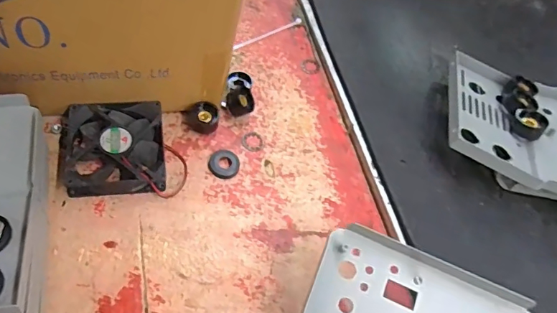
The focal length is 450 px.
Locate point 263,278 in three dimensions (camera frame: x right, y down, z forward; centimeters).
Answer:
(-1.6, 10.5, 41.0)

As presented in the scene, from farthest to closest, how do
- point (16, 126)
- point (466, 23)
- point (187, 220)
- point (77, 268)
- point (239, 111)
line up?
point (466, 23) > point (239, 111) > point (187, 220) > point (77, 268) > point (16, 126)

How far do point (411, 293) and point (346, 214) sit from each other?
4.42 inches

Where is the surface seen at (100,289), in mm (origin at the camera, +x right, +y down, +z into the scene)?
(-149, 111, 371)

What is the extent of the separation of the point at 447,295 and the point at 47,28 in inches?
14.73

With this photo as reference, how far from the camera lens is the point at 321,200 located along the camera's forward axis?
466 mm

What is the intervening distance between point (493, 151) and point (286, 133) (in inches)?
8.15

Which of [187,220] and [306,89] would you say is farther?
[306,89]

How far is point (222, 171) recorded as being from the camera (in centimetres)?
45.3

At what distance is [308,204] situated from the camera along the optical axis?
46.0 centimetres

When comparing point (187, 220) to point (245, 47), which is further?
point (245, 47)

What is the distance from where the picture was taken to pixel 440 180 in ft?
1.631

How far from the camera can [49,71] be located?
1.256 feet

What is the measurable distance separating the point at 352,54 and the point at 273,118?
144 mm

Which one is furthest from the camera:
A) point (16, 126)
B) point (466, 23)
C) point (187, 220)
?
point (466, 23)

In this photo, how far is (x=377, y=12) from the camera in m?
0.638

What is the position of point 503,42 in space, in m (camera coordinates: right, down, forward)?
(0.298, -0.157, 0.665)

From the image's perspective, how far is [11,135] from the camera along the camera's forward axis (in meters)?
0.337

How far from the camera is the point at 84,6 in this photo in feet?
1.132

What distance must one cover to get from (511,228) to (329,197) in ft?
0.548

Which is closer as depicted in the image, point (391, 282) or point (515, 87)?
point (391, 282)

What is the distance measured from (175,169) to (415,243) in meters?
0.231

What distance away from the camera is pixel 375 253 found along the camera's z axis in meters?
0.373
